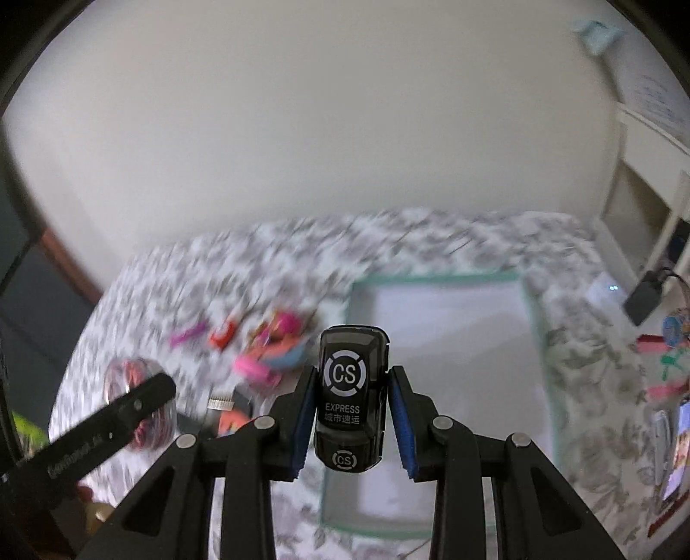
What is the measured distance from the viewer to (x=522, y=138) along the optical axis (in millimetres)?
330

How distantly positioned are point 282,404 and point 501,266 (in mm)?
374

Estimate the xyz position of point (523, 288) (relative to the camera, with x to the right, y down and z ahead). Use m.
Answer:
(0.224, -0.019, 0.290)

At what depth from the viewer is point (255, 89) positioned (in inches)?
13.47

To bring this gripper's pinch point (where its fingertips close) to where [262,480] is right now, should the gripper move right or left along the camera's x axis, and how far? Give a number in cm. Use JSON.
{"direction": "left", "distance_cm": 2.3}

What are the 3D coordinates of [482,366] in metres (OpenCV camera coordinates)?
(0.151, 0.072, 0.269)

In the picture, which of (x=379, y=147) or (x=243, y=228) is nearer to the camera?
(x=379, y=147)

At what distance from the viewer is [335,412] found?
10.6 centimetres

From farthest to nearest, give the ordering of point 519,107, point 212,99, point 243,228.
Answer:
point 243,228 > point 212,99 > point 519,107

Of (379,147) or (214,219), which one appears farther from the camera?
(214,219)

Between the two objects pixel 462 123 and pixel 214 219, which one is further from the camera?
pixel 214 219

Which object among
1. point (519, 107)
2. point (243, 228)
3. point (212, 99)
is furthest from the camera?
point (243, 228)

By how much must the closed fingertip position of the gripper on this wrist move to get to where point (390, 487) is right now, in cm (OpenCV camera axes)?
(3.9, 14.5, 8.4)

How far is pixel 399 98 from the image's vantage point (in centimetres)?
33.6

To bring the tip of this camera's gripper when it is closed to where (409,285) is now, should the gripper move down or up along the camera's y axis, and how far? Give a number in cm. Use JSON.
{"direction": "up", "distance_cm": 6.0}

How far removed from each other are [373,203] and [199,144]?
406 millimetres

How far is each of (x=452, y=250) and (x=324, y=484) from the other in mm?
364

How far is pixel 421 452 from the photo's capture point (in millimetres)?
67

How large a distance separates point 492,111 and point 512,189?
0.16 m

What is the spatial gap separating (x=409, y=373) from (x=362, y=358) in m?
0.20

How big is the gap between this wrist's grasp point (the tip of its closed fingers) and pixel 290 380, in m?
0.20

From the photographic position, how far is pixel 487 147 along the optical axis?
0.36m

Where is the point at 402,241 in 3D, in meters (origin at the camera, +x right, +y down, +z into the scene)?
(0.086, -0.102, 0.422)

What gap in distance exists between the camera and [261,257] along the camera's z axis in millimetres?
476

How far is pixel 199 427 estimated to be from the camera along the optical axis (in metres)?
0.25

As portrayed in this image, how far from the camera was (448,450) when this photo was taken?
63 mm
